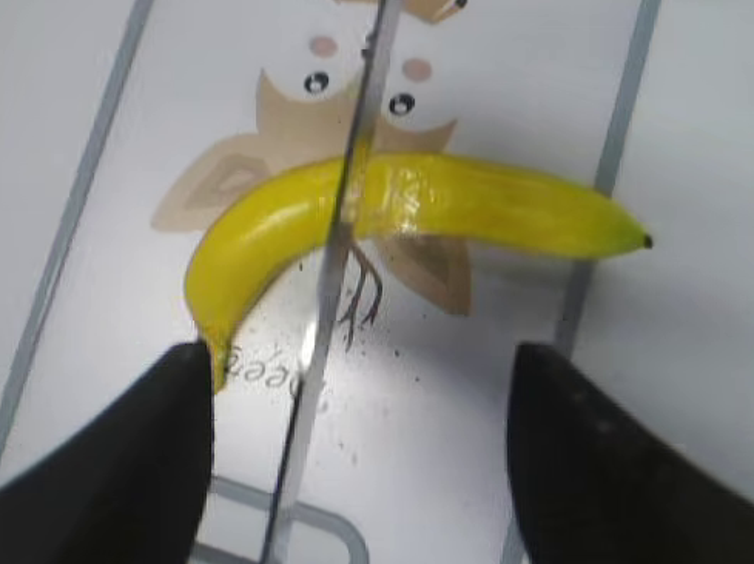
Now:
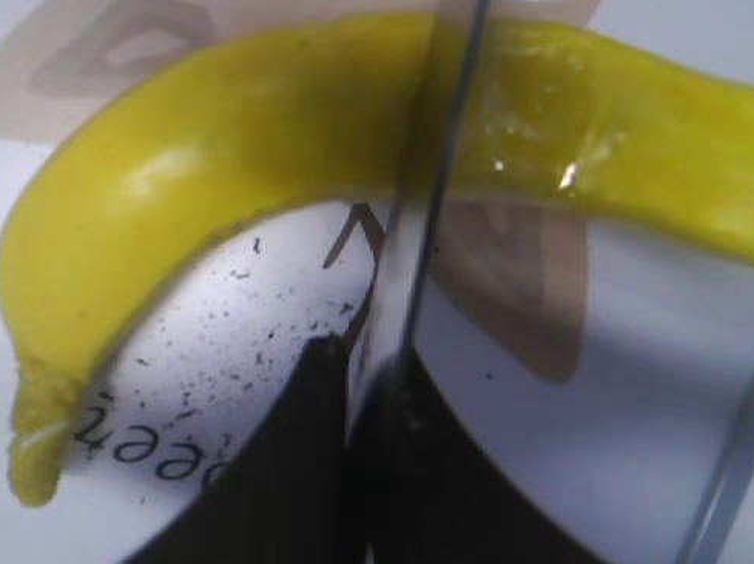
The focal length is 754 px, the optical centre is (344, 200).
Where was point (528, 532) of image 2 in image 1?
on the gripper
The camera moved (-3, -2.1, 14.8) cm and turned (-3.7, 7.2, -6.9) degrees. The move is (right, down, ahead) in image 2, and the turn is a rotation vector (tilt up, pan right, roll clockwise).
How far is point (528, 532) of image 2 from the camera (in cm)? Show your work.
Match in image 1: it moves with the camera, so can't triangulate
Depth ~ 7.0 cm
